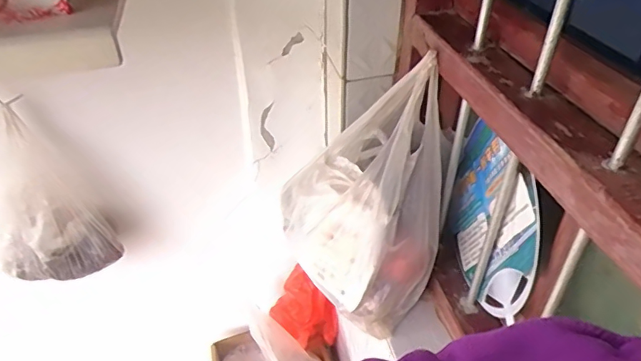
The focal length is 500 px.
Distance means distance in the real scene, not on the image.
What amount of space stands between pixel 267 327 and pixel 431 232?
64.0 centimetres

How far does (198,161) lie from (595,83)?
678 millimetres

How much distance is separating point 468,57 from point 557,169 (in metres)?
0.200

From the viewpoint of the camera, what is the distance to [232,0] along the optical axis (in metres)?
0.832

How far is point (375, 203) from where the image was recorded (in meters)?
0.663

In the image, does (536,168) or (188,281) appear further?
(188,281)

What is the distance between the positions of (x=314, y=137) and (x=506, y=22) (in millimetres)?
434

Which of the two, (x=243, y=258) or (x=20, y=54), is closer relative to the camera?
(x=20, y=54)

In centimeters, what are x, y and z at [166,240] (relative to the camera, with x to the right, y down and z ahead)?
(-33.4, 12.9, 107.4)

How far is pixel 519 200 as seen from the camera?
0.582 m

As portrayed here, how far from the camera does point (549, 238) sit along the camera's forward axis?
55.7cm

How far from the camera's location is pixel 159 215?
1.021 metres

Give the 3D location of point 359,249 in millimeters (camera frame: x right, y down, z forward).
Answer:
(53, 94, 672)

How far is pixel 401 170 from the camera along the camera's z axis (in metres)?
0.651

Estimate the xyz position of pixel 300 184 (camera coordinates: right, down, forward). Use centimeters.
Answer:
(-3.0, 0.6, 73.9)

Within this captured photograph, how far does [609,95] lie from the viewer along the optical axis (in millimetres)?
473

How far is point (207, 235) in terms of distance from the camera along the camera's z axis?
3.575 feet

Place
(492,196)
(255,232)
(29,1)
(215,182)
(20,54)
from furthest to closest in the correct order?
(255,232) > (215,182) > (492,196) > (29,1) > (20,54)

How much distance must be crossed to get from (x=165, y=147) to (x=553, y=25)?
0.648 m

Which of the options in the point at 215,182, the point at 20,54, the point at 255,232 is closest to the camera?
the point at 20,54

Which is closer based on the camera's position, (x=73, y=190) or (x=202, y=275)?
(x=73, y=190)

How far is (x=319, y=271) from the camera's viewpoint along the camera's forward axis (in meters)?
0.720

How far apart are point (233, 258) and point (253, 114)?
0.388 m
